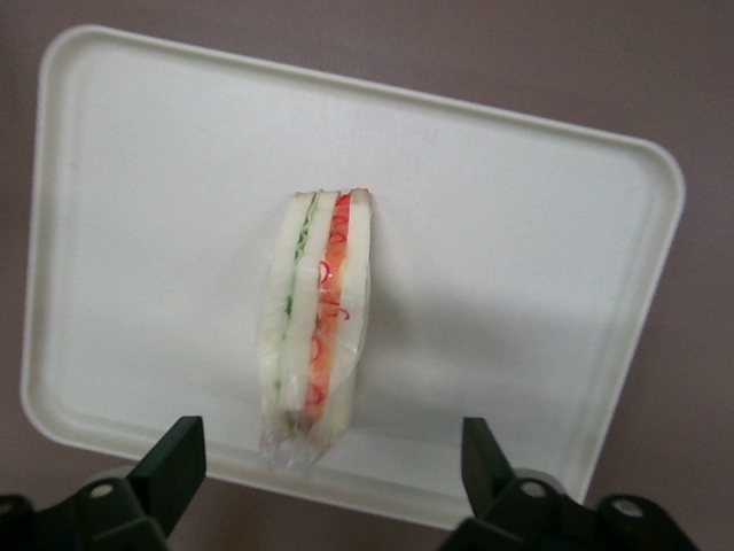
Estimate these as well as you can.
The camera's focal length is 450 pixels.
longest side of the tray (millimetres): 388
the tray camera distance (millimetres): 268
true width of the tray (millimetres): 273
